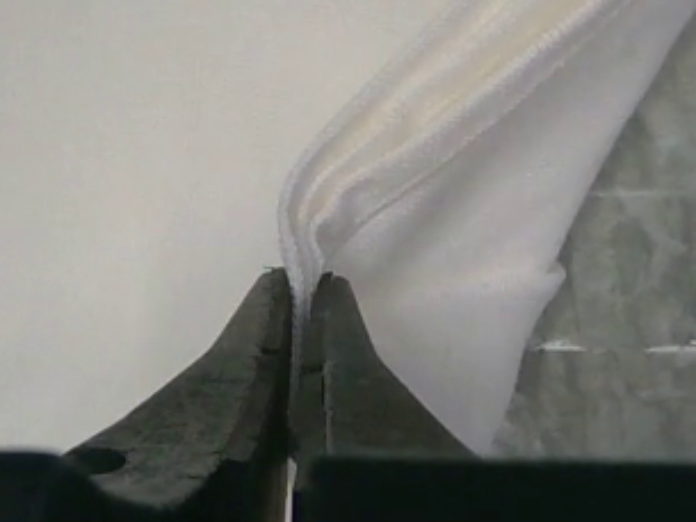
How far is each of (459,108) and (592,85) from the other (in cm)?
3.1

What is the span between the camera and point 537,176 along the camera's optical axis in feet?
0.627

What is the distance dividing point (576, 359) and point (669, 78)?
6.7cm

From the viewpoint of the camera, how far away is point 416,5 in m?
0.198

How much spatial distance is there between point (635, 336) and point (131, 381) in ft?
0.392

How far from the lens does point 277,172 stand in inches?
8.00

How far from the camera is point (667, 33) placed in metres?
0.192

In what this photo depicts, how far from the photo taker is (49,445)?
22.4 centimetres

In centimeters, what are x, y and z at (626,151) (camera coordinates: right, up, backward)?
(6.3, 2.5, -20.2)

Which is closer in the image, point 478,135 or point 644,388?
point 478,135

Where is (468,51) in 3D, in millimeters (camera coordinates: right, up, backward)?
(25, 44, -184)

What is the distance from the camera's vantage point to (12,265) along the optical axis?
21.7 centimetres

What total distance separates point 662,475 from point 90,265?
0.640 ft

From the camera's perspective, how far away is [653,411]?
0.212m

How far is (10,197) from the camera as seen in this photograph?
21.2 cm

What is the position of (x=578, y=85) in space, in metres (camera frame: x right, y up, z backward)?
(0.049, 0.037, -0.189)

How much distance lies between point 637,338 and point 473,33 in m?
0.080

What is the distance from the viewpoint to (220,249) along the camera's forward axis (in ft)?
0.683

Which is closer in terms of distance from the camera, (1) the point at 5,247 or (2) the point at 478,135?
(2) the point at 478,135

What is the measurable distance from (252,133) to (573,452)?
10.5 centimetres
